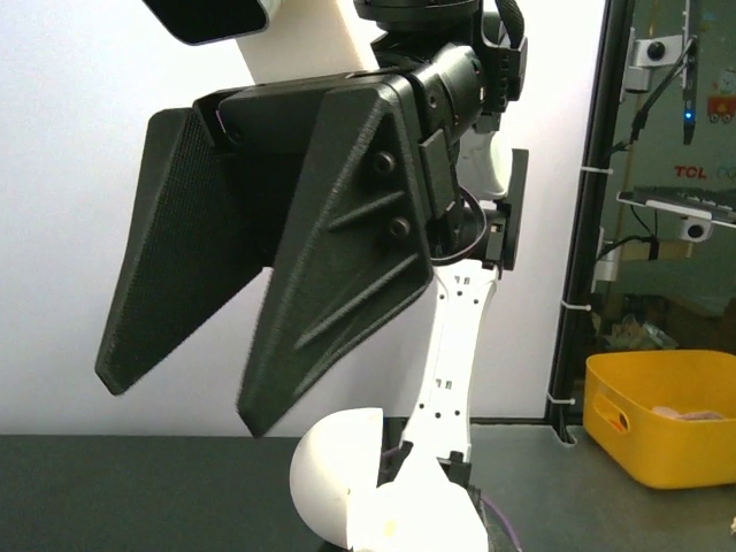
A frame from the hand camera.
> How far would I have to move to get from point [501, 412] to point [7, 431] in a straight line? Report lengths in centimeters.
76.3 centimeters
> What's the depth to point [501, 412]? Report lengths in centimeters.
80.7 centimeters
> Verify: point [592, 265] has smaller depth from the camera than point [621, 530].
nope
> Check if point [53, 169] is closer to camera than point [704, 340].
yep
> Distance of point [577, 286] from the lens? Report lengths in centimeters.
72.8 centimeters
